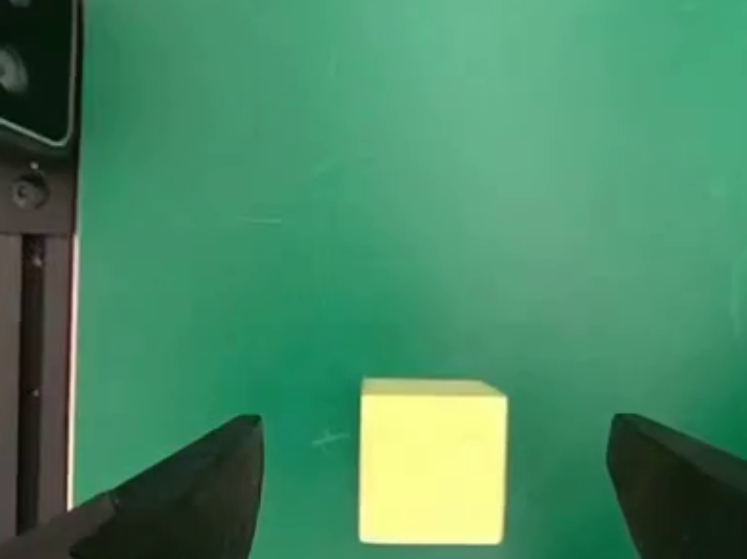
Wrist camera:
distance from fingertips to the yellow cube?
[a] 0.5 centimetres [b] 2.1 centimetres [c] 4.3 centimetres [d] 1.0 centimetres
b
